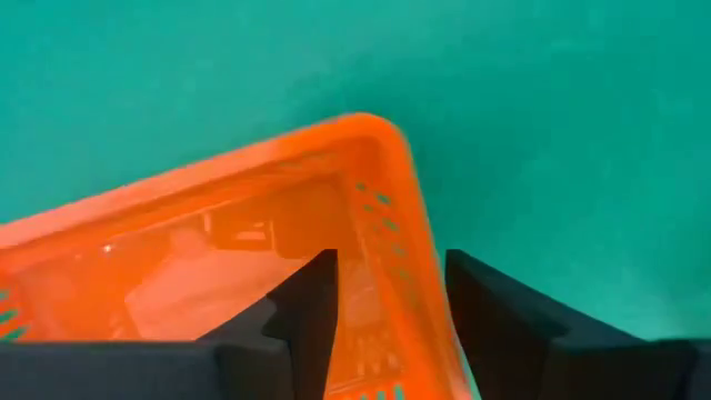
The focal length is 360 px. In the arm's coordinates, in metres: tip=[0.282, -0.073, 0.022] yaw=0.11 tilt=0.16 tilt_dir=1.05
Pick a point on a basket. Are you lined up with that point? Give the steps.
Basket: at (141, 262)
Spot straight below the gripper: (380, 241)
Gap right in the image ≈ -0.086 m
Gap up in the image ≈ -0.007 m
Image right, in the arm's axes = (cos(yaw), sin(yaw)) = (cos(0.11), sin(0.11)) = (0.994, 0.110)
Image up, in the arm's axes = (-sin(yaw), cos(yaw)) = (-0.110, 0.994)
Move = gap right * image right + gap up * image up = -0.086 * (0.994, 0.110) + (-0.007) * (-0.110, 0.994) = (-0.085, -0.016) m
Target = tip + move = (0.282, -0.073) + (-0.085, -0.016) = (0.197, -0.089) m
Distance to move = sqrt((-0.085)^2 + (-0.016)^2) = 0.086 m
Lined up (within 0.02 m)? 0.086 >= 0.02, so no
